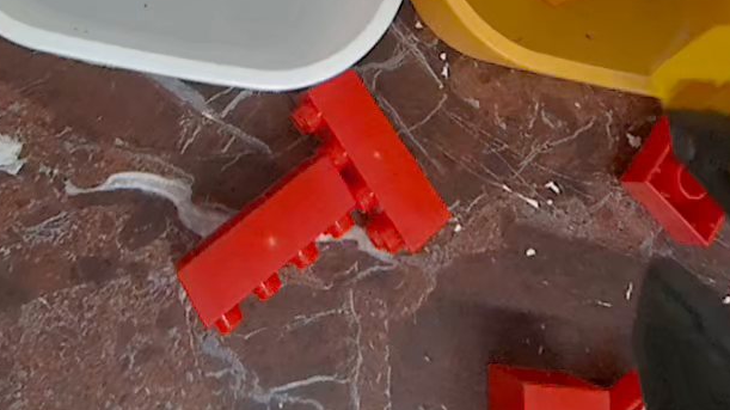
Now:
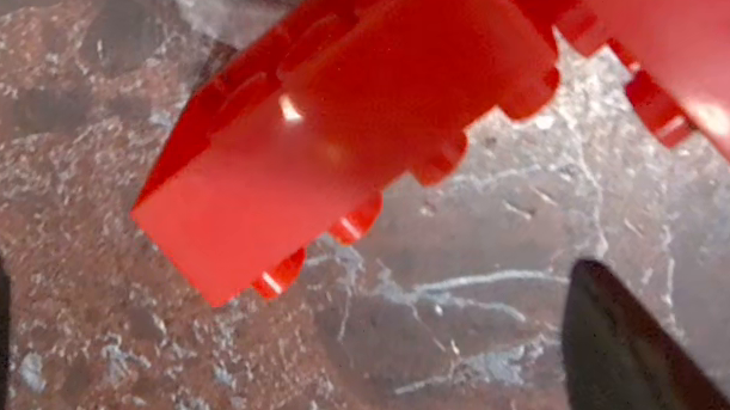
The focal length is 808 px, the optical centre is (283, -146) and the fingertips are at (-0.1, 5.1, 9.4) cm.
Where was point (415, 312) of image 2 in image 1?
[268, 408]
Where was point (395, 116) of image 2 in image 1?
[295, 224]
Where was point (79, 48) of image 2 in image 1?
[119, 231]
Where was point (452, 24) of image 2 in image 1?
[321, 185]
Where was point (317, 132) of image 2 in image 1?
[266, 231]
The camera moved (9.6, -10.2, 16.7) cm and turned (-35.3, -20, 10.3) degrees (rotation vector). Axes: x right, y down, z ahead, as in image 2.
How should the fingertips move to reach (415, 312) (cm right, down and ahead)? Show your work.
Same point in image 1: (268, 408)
Lens distortion: small
Without the rotation = (268, 408) rotated by (35.3, 20, -10.3) degrees = (591, -175)
Parallax in y = -175 - 312 = -487 px
Pixels from centre = -175 - (-146) = -29 px
Depth = (focal length * move down - pixels from centre * move ahead) / parallax = (808 * (-10.2) - (-29) * 16.7) / (-487) = (-8241.6 - (-484.3)) / (-487) = -7757.3 / (-487) = 15.9 cm
Right of the camera ~ 2.6 cm
Down from the camera ~ 8.5 cm
From the fingertips = (right, down, depth) - fingertips = (2.6, 8.5, 15.9) - (-0.1, 5.1, 9.4) = (2.7, 3.4, 6.5) cm
Would the fingertips close on that exact spot? no
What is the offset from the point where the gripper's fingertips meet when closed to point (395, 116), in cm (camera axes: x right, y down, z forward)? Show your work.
Same point in image 1: (295, 224)
Lens distortion: small, but non-square pixels can throw off triangulation
Estimated depth ~ 10.7 cm
Right of the camera ~ 1.5 cm
Down from the camera ~ 3.3 cm
From the fingertips = (right, down, depth) - fingertips = (1.5, 3.3, 10.7) - (-0.1, 5.1, 9.4) = (1.6, -1.8, 1.3) cm
Would the fingertips close on that exact spot? no
